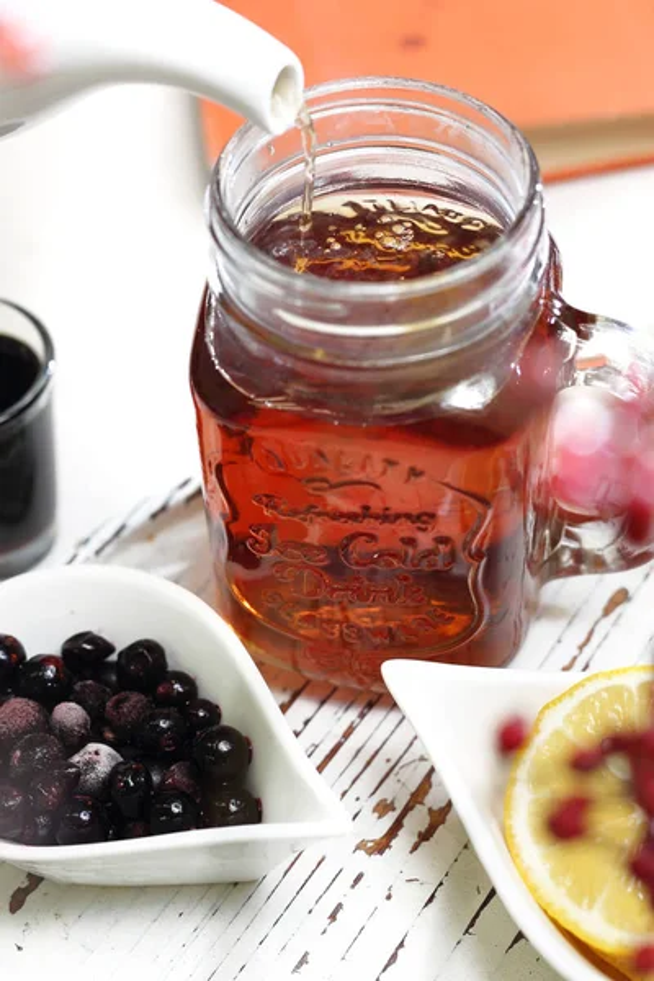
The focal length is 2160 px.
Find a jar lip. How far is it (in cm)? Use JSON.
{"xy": [406, 285], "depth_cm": 46.3}
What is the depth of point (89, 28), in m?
0.463
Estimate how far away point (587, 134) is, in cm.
68.1
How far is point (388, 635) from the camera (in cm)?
53.5
